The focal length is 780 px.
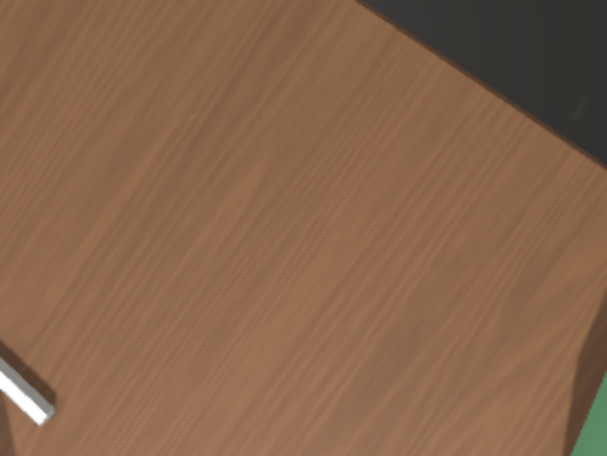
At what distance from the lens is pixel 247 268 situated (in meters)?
0.266

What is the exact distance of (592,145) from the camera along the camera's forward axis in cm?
101.7

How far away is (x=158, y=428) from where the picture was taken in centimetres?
26.6

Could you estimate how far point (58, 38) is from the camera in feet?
0.895

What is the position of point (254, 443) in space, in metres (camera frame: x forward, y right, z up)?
(0.264, -0.017, -0.074)

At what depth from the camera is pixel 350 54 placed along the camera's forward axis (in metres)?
0.266

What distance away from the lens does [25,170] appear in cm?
27.2

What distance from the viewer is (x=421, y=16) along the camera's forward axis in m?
1.038

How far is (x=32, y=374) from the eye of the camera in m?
0.270

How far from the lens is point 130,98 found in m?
0.271
